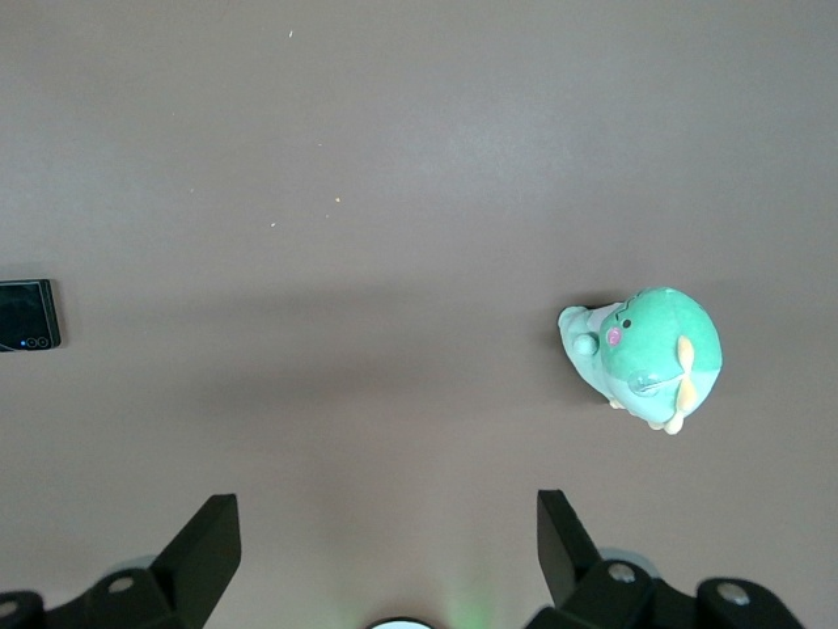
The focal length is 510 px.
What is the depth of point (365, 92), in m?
0.556
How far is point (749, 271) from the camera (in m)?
0.596
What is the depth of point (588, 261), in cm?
59.3
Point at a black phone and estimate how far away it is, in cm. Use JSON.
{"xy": [28, 307], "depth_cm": 59.1}
